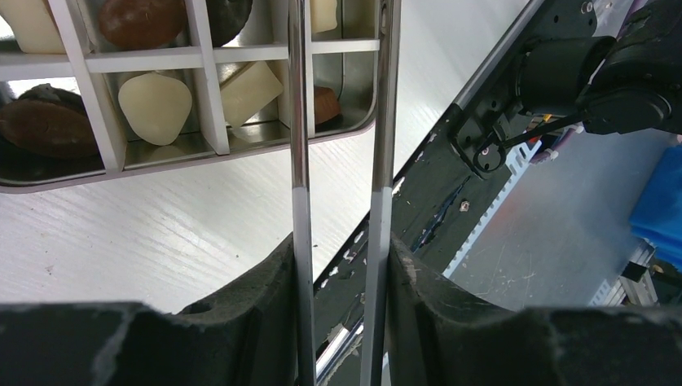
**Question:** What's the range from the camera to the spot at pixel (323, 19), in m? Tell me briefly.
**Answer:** The spot at pixel (323, 19) sits 0.180m from the camera.

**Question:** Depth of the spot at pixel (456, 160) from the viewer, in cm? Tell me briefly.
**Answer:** In this image, the depth of the spot at pixel (456, 160) is roughly 31.4cm.

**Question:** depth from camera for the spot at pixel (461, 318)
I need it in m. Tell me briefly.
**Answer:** The camera is separated from the spot at pixel (461, 318) by 0.060m.

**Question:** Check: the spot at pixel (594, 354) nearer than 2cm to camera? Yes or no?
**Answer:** no

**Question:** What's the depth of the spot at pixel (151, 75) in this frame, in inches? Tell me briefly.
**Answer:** Looking through the camera, the spot at pixel (151, 75) is about 6.5in away.

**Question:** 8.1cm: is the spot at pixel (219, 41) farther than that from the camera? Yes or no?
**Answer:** yes

